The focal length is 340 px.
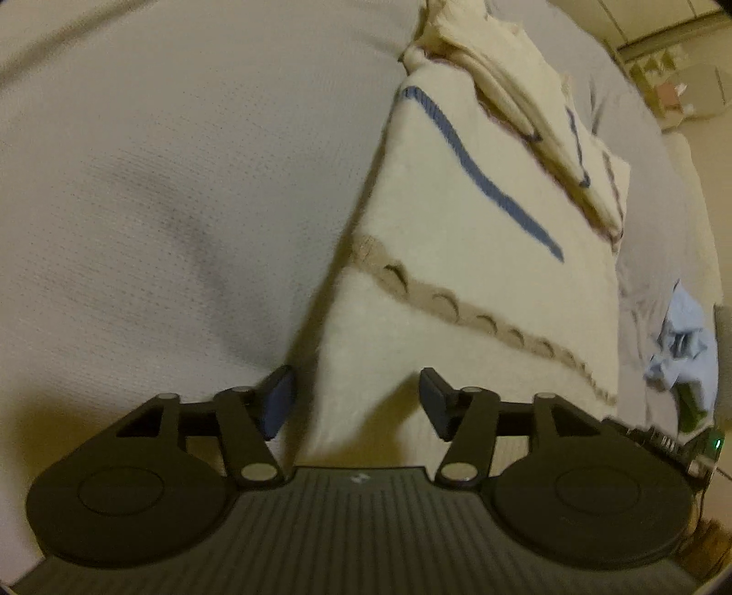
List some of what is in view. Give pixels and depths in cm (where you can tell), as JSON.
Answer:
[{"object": "grey bedspread", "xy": [160, 183], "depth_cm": 12.3}, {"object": "beige patterned band", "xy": [458, 307]}, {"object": "cream knitted sweater", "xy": [458, 220]}, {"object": "crumpled light blue cloth", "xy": [682, 339]}]

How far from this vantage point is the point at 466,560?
3.9cm

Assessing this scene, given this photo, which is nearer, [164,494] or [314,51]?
[164,494]

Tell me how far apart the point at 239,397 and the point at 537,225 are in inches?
9.80

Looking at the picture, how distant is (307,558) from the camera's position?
0.041 meters

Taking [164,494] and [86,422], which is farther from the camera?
[86,422]

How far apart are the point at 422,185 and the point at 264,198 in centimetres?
8.5

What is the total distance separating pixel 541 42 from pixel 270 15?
20.86 inches

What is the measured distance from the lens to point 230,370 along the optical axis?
0.133 metres

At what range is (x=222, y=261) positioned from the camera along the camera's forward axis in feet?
0.445

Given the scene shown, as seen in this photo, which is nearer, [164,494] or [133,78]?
[164,494]

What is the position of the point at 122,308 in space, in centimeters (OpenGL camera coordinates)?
(-9.5, -0.5, -11.0)

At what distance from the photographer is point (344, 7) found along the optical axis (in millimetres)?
193

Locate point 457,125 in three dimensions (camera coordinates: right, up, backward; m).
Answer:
(0.062, 0.114, -0.201)

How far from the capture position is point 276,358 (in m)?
0.144

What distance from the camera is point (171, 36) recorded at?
12.6 centimetres

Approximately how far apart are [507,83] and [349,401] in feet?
0.931

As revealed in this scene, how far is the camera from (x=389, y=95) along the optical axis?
198mm
